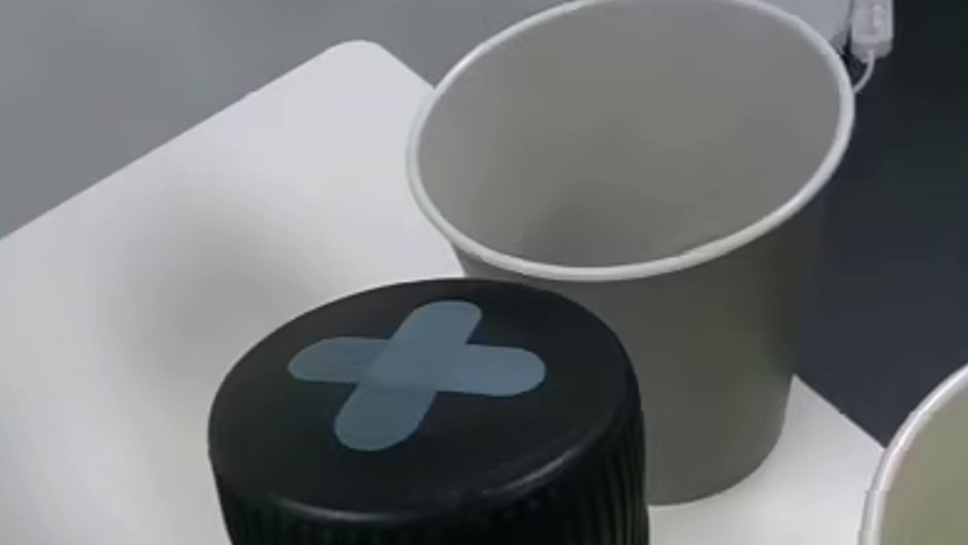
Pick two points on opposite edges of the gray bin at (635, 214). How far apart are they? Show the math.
True size: about 22.1 cm
Opposite edges: (534, 17), (796, 340)
Apparent size = sqrt((796 - 534)^2 + (340 - 17)^2) = 416 px
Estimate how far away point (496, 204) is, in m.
0.558
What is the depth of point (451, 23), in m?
2.132
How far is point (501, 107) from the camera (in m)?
0.535
